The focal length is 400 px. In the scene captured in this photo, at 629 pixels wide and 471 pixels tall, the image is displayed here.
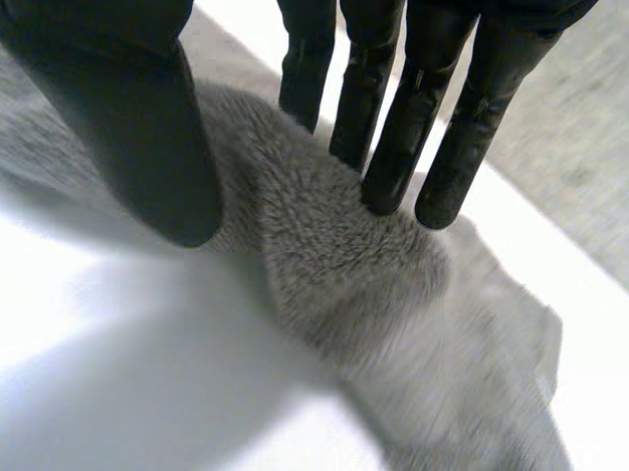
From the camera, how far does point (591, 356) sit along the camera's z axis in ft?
1.373

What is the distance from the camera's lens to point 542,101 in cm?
57.7

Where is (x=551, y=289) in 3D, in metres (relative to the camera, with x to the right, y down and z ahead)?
(0.281, 0.065, 0.471)

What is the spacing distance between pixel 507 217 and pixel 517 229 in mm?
21

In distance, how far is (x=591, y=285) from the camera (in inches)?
20.51

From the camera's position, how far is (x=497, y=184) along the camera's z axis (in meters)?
0.596

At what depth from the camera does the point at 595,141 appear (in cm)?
54.5

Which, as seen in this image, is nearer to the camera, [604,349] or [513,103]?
[604,349]

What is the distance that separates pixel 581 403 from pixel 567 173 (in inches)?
13.54

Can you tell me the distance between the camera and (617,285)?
0.554 metres

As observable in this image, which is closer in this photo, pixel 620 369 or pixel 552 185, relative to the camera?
pixel 620 369

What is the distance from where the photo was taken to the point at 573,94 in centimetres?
55.2

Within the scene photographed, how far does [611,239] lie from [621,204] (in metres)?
0.050

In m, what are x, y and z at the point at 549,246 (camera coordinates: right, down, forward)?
(0.320, 0.015, 0.541)

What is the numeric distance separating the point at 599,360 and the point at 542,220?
0.745ft

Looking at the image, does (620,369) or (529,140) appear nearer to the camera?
(620,369)

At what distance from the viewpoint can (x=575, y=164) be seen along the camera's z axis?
0.565 m

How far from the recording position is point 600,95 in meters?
0.534

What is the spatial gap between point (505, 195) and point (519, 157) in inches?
2.88

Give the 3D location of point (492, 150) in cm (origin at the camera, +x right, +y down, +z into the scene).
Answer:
(28.3, -13.6, 62.8)

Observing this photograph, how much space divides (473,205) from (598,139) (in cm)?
20.6
